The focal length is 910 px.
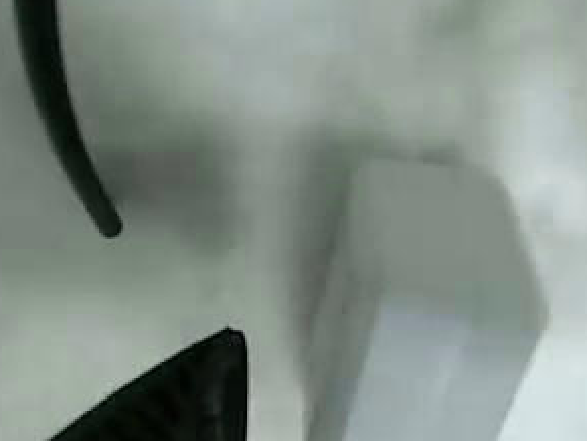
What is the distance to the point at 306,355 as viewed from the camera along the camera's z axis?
15.4 cm

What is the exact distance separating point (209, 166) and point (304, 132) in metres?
0.01

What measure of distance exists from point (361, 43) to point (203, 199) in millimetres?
34

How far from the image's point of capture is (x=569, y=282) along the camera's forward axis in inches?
5.75

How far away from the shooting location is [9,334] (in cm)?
15.5

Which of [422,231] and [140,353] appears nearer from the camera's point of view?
[422,231]

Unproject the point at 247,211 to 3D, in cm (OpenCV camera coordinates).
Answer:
(-0.7, -0.1, 14.1)

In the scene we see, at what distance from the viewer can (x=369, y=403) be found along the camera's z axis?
0.383ft

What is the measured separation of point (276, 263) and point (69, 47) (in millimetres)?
46

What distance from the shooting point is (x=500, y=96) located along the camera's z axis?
0.427 ft

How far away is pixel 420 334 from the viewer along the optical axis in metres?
0.11

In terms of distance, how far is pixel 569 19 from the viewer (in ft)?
0.41

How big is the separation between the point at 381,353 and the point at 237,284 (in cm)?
4.1

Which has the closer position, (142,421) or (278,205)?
(142,421)

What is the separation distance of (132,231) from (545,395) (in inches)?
3.01

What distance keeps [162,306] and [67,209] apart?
0.02 meters

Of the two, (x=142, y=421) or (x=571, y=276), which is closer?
(x=142, y=421)

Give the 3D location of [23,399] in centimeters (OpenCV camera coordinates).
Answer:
(-4.8, 3.2, 16.2)

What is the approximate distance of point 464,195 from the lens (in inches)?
5.21

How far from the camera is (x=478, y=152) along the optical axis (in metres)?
0.14

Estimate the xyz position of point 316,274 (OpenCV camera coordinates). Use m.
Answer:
(0.004, 0.009, 0.147)
